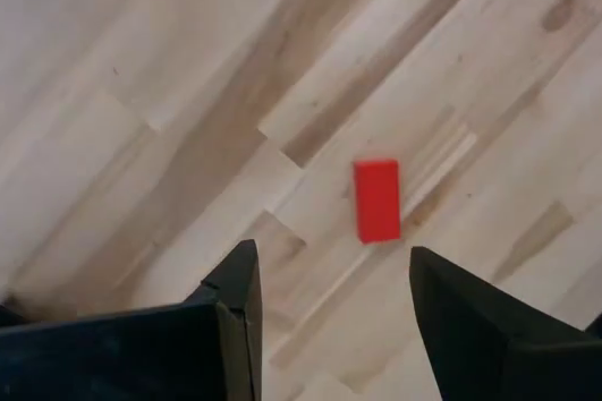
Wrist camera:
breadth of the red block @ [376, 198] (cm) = 3.4
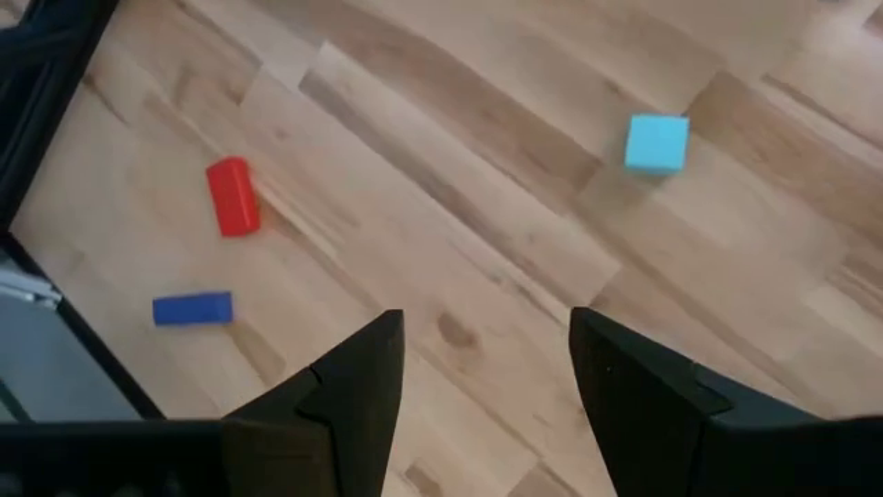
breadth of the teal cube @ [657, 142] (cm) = 3.1
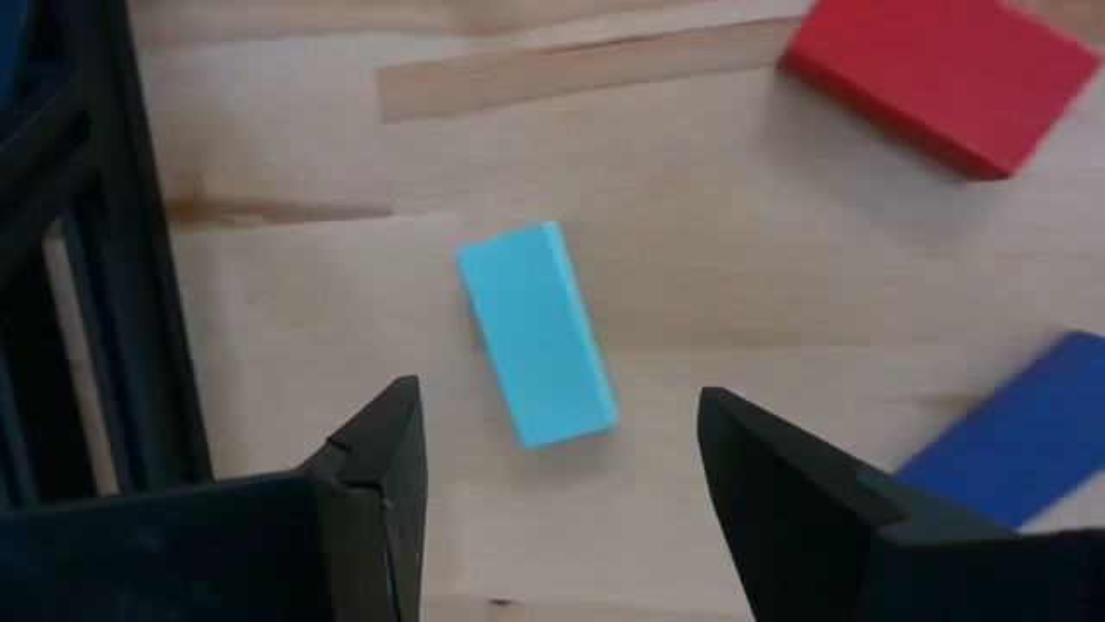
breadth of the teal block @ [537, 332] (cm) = 3.1
